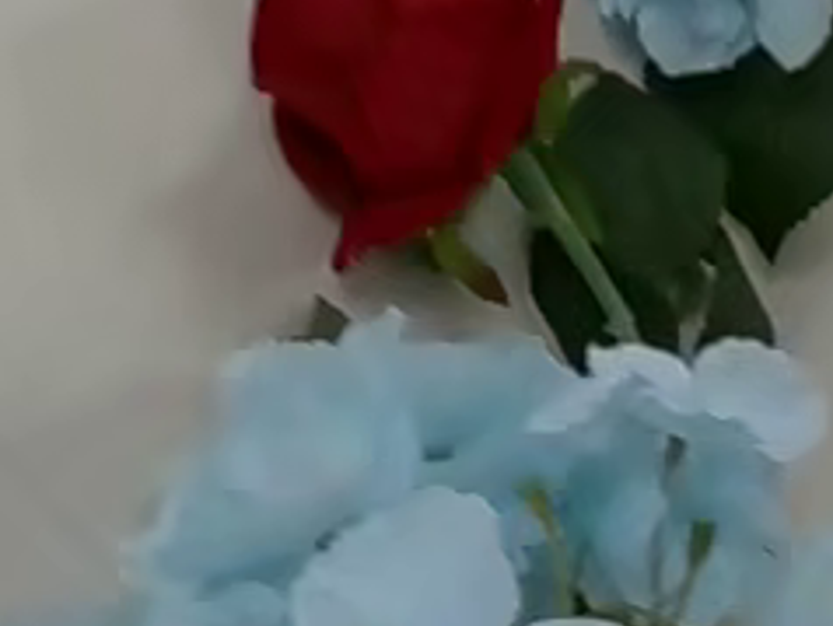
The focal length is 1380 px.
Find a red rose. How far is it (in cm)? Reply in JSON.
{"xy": [411, 64], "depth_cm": 28.6}
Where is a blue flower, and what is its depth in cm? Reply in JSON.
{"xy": [495, 617], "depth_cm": 20.1}
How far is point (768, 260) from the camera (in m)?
0.392
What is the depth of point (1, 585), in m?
0.254
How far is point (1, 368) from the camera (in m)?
0.273
